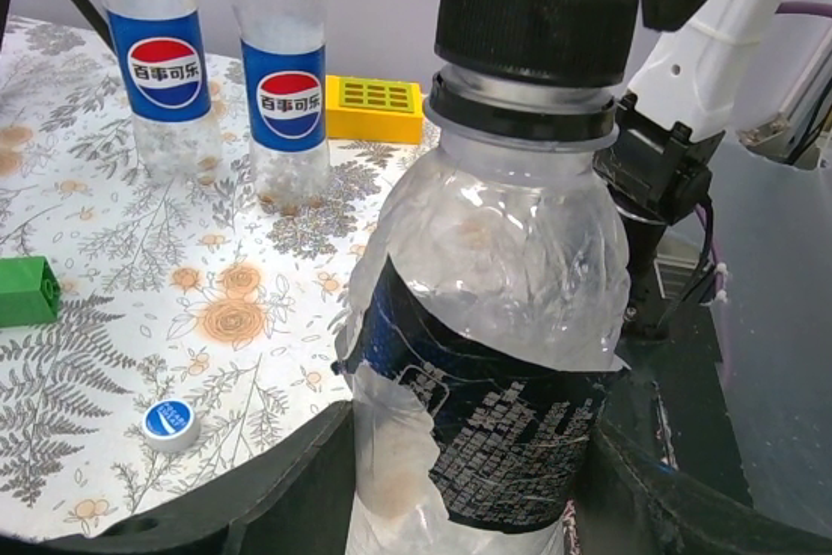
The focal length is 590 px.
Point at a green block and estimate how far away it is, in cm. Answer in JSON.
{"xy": [27, 284], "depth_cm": 37.4}
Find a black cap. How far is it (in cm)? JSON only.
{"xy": [561, 32], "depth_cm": 7.9}
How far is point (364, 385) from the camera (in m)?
0.12
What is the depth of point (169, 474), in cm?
34.5
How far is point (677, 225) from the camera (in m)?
0.60
